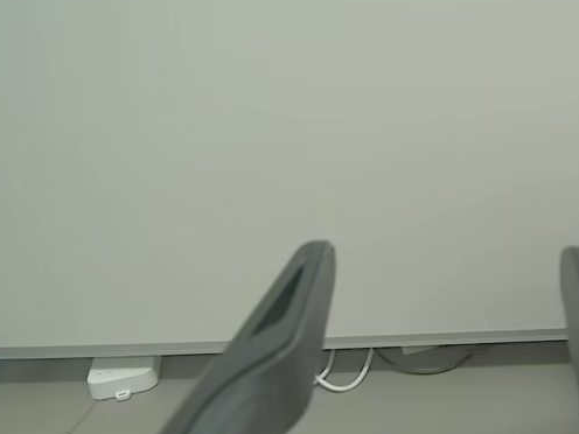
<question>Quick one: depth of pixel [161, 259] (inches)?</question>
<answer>Depth: 33.4 inches.</answer>
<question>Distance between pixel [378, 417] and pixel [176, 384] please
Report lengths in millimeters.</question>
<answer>Estimated: 326 millimeters.</answer>
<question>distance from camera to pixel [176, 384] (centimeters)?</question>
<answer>94.3 centimeters.</answer>
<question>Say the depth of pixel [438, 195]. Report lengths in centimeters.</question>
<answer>Pixel [438, 195] sits about 71.7 centimeters away.</answer>
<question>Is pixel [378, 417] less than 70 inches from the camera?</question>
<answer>yes</answer>
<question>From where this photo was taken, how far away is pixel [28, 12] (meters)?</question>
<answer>Maybe 0.739 meters.</answer>
